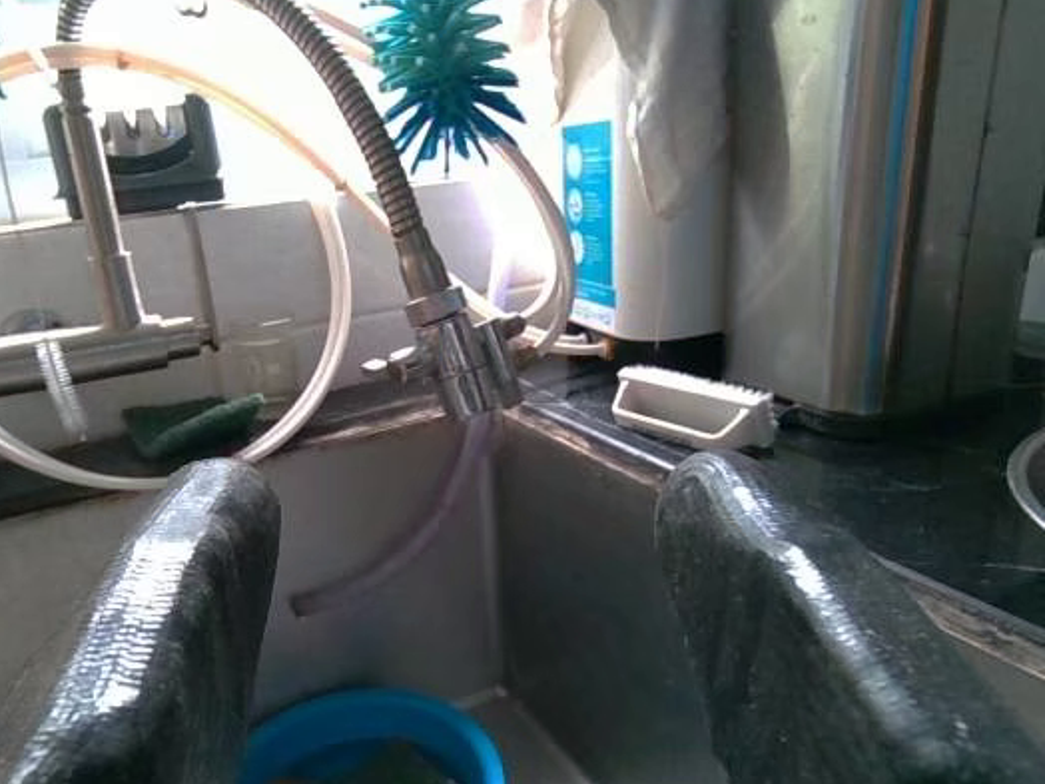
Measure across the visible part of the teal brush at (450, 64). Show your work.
Actual span: about 5.0 cm
Endpoints: (384, 78), (507, 53)
Span in pixels = sqrt((507 - 384)^2 + (78 - 53)^2) = 126 px
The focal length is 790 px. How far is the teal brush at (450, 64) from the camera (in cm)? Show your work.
Distance = focal length * actual span / span in pixels = 790 * 5.0 / 126 = 31.3 cm
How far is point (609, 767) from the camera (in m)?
0.437
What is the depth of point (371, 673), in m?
0.505
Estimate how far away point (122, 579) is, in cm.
6.8
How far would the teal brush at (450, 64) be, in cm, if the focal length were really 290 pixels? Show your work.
Distance = focal length * actual span / span in pixels = 290 * 5.0 / 126 = 11.5 cm
